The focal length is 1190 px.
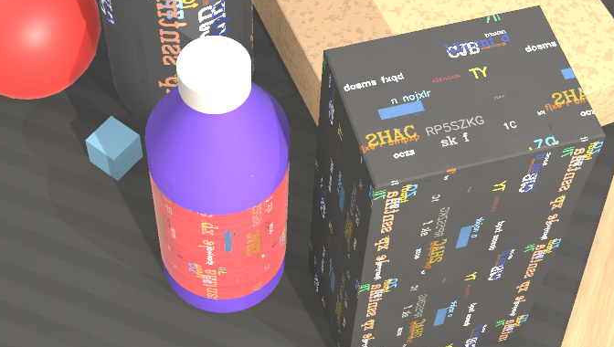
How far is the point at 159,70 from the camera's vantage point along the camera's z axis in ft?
1.981

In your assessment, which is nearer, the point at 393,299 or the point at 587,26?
the point at 393,299

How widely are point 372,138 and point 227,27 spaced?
0.176m

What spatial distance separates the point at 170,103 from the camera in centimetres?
49.8

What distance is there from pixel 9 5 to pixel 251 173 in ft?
0.610

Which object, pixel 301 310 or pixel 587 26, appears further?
pixel 587 26

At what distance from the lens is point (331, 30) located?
0.639 metres

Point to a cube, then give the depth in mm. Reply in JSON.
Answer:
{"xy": [114, 148], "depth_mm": 620}

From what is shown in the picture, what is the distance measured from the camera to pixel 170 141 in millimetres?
496

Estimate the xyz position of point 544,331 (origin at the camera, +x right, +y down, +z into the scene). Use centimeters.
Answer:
(11.8, 7.8, 59.4)

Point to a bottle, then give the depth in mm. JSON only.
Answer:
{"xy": [219, 179], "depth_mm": 496}

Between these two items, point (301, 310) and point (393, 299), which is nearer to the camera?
point (393, 299)

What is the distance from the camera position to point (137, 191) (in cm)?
63.0

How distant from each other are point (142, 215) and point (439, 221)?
210mm

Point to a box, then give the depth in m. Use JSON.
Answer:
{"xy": [443, 185], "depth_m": 0.440}

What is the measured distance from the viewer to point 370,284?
49.3 centimetres

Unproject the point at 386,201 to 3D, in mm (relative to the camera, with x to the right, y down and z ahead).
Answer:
(29, 10, 438)

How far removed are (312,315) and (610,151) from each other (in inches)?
7.58

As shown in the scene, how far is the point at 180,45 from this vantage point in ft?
1.922

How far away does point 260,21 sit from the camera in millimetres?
695
